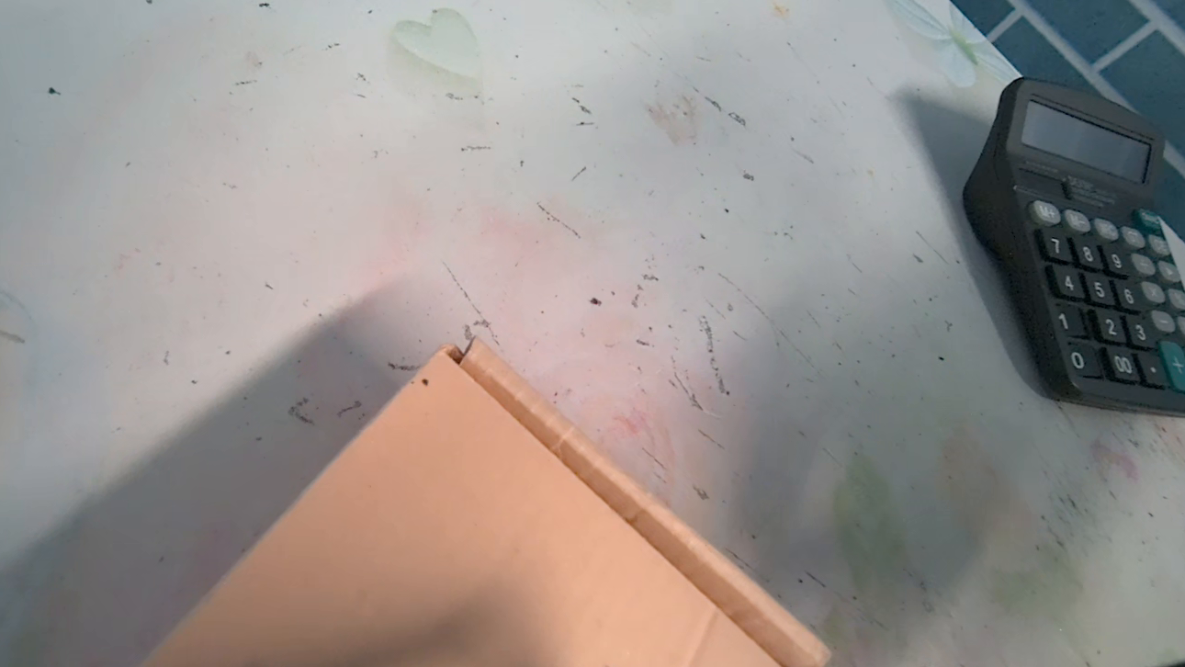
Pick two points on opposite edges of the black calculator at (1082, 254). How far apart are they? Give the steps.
True size ≈ 14.8 cm
Edges: (1043, 82), (1117, 408)
Apparent size = √((1117 - 1043)² + (408 - 82)²) = 334 px
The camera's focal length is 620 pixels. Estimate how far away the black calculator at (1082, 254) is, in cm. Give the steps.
Depth = focal length · true size / apparent size = 620 · 14.8 / 334 = 27.5 cm
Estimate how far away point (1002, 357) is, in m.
0.275
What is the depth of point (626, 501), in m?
0.130
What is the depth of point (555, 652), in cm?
11.4
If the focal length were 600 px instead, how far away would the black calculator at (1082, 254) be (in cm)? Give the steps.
Depth = focal length · true size / apparent size = 600 · 14.8 / 334 = 26.6 cm
